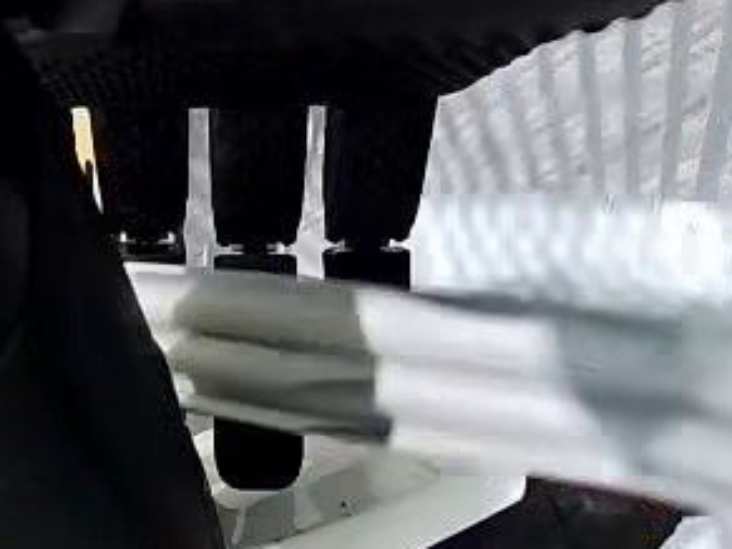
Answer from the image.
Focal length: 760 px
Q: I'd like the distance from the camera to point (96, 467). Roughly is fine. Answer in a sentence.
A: The camera depth at point (96, 467) is 6 cm.
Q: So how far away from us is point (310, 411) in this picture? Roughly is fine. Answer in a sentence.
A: The z-distance from the camera to point (310, 411) is 13 cm.
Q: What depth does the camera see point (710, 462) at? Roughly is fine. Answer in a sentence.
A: From where the picture was taken, point (710, 462) is about 15 cm away.
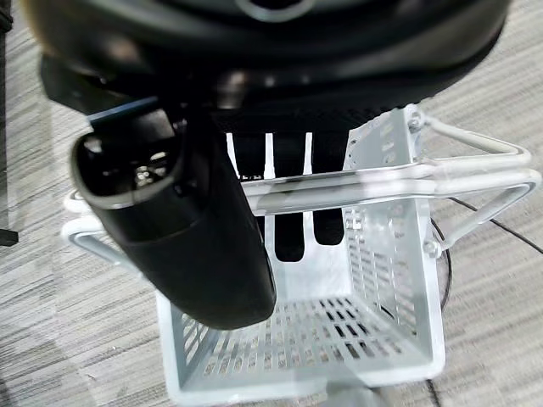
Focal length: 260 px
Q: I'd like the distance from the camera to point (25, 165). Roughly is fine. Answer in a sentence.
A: The camera depth at point (25, 165) is 102 cm.
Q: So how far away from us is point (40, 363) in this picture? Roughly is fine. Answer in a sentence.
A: The z-distance from the camera to point (40, 363) is 75 cm.
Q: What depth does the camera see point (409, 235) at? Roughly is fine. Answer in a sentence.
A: From where the picture was taken, point (409, 235) is about 25 cm away.
